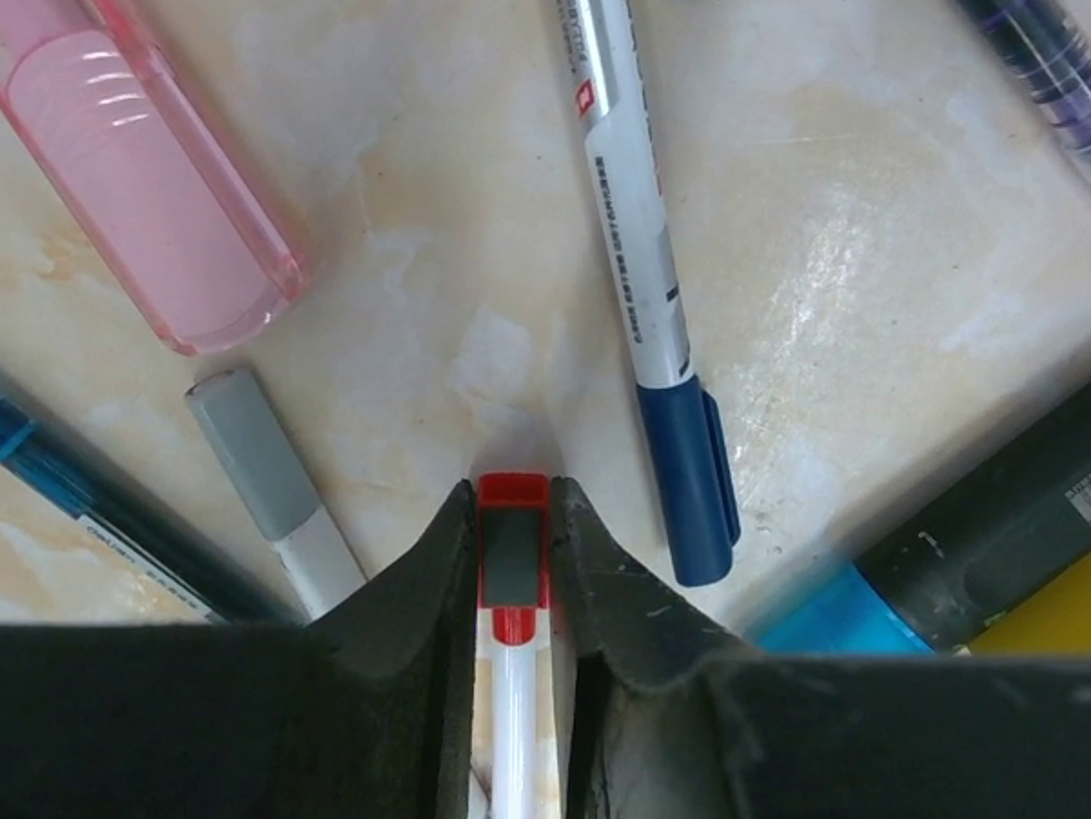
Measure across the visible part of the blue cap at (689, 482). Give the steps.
Real size ≈ 1.4 cm
Endpoints: (658, 489), (729, 474)
Apparent size = √((729 - 658)² + (489 - 474)²) = 73 px
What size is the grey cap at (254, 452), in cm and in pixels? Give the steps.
Real size ≈ 3.1 cm
Endpoints: (213, 377), (296, 528)
Apparent size = √((296 - 213)² + (528 - 377)²) = 172 px
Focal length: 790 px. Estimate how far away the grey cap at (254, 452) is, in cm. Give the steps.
Distance from the camera = focal length × real size / apparent size = 790 × 3.1 / 172 = 14.2 cm
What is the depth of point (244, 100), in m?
0.124
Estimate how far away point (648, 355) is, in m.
0.130
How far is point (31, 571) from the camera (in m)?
0.159
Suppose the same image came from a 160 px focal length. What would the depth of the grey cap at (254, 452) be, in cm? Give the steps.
Distance from the camera = focal length × real size / apparent size = 160 × 3.1 / 172 = 2.9 cm
